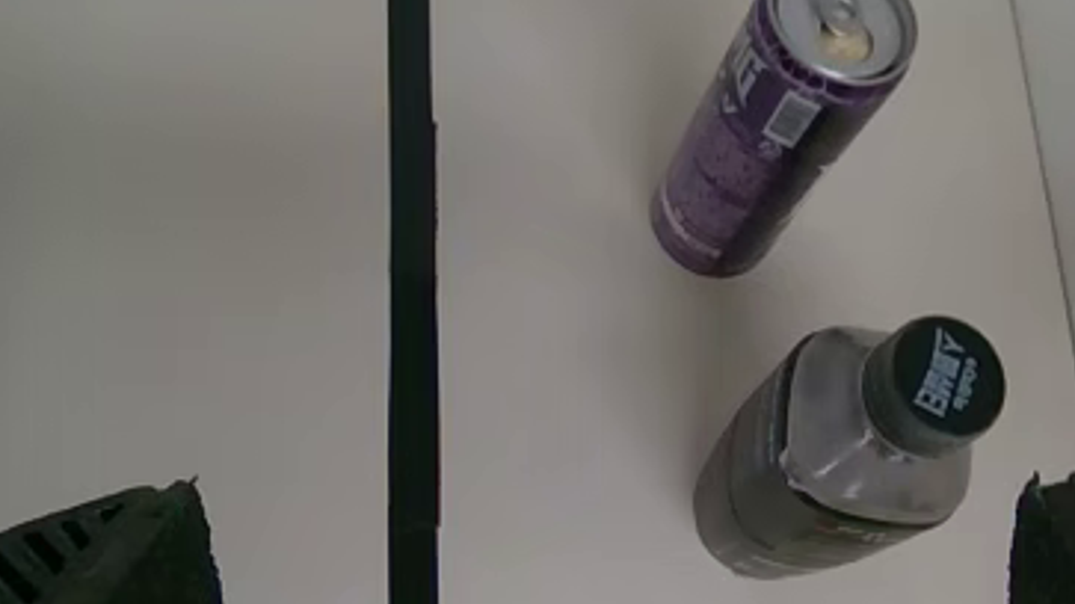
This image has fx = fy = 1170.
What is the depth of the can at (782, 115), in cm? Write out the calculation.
True size ~ 5.2 cm
Endpoints: (715, 79), (843, 148)
Size in the image = sqrt((843 - 715)**2 + (148 - 79)**2) = 145 px
Distance from the camera = focal length * true size / size in the image = 1170 * 5.2 / 145 = 42.0 cm
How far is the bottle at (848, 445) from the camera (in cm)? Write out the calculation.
True size ~ 7.4 cm
Endpoints: (807, 339), (887, 546)
Size in the image = sqrt((887 - 807)**2 + (546 - 339)**2) = 222 px
Distance from the camera = focal length * true size / size in the image = 1170 * 7.4 / 222 = 39.0 cm
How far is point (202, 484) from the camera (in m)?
0.431
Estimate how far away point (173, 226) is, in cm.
45.6
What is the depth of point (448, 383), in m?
0.469
